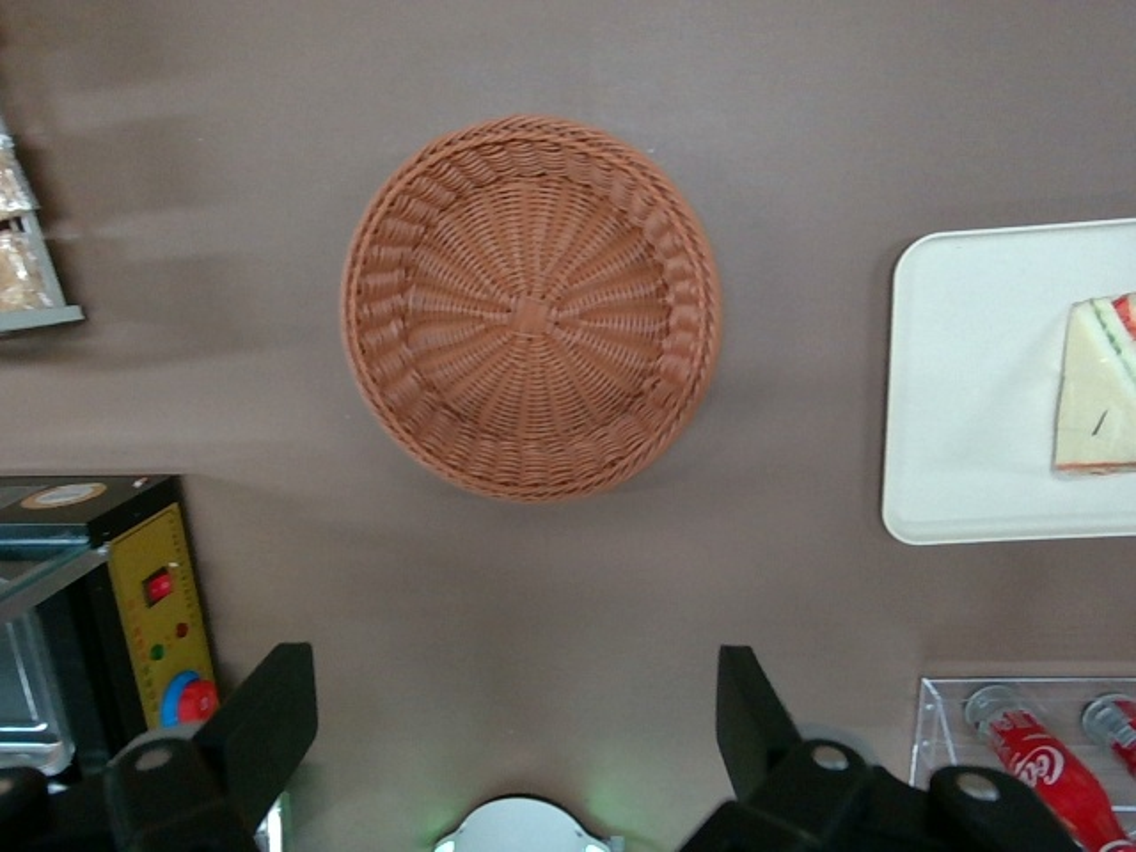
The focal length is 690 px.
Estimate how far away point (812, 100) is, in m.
0.522
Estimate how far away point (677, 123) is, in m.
0.533
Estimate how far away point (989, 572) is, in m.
0.616
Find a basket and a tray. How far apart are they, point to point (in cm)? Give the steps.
Basket: pixel (535, 302), depth: about 56.2 cm
Tray: pixel (984, 297), depth: about 55.2 cm
Difference in the image plane: about 36.2 cm
Depth difference = 56.2 - 55.2 = 1.0 cm
Straight-line distance = sqrt(difference in the image plane^2 + depth difference^2) = sqrt(36.2^2 + 1.0^2) = 36.2 cm
